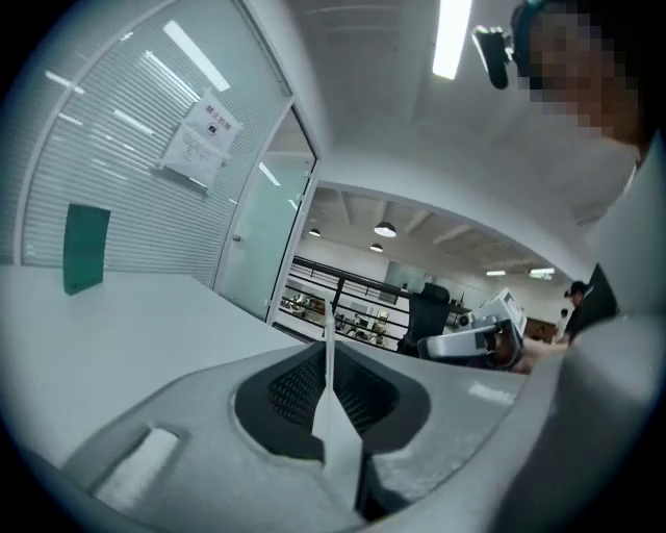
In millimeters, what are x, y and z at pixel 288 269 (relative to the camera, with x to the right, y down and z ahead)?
(-545, 57, 1963)

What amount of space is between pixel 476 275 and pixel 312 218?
552.3 cm

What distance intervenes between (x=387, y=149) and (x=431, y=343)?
8.477ft

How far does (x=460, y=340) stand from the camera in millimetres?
140

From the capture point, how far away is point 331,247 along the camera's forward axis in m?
4.67

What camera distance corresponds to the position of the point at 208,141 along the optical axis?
0.58 meters

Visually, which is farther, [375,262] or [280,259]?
[375,262]

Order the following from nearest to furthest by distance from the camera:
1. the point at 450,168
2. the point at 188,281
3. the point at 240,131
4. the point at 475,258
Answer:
the point at 188,281
the point at 240,131
the point at 450,168
the point at 475,258

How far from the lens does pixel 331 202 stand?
4.58m

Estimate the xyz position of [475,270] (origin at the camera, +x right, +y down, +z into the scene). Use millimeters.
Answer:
(4553, 174, 3954)

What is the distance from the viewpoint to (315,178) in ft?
6.30

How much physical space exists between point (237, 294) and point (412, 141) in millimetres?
3343

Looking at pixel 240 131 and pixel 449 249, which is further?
pixel 449 249

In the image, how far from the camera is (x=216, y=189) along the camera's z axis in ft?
2.54

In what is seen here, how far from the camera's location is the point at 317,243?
15.581 ft

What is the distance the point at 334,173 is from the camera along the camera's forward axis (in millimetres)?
2012

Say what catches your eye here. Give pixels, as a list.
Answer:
- card [329, 391]

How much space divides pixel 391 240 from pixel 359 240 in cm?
96.0
